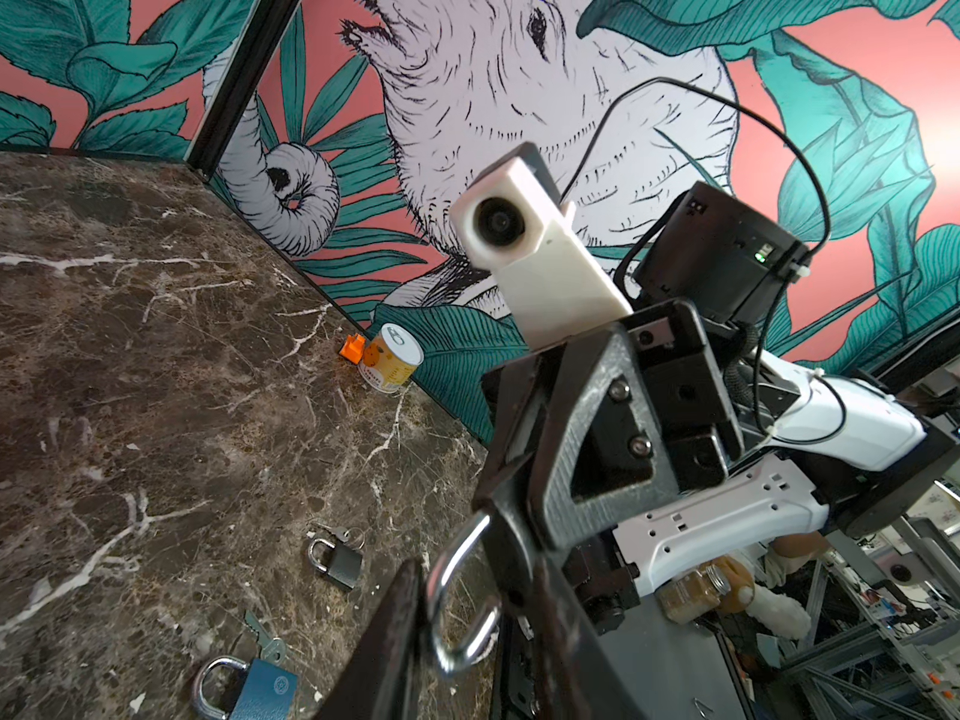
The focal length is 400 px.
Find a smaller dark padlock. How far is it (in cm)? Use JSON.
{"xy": [339, 568], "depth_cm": 36.0}
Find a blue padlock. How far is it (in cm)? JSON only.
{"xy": [267, 693], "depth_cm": 26.7}
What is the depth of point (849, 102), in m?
0.520
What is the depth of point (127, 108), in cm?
54.0
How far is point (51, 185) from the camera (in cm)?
42.7
